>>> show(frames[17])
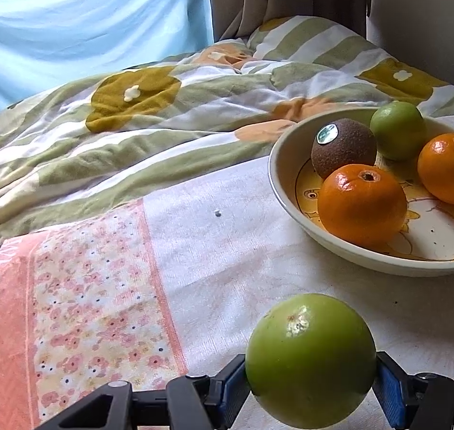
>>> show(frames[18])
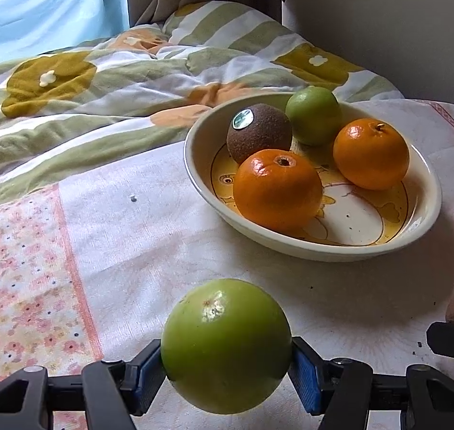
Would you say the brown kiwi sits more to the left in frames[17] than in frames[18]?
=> no
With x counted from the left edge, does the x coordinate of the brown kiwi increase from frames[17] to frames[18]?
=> no
